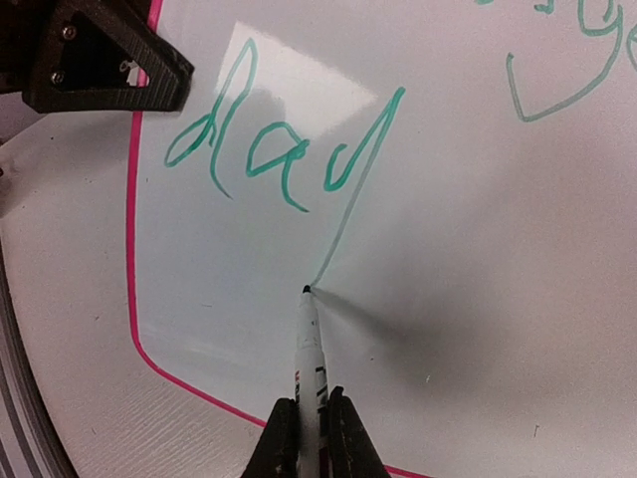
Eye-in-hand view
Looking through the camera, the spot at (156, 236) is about 146 mm away.
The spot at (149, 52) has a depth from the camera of 106 mm.
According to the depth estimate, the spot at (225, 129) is 119 mm from the camera.
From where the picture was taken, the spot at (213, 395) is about 173 mm away.
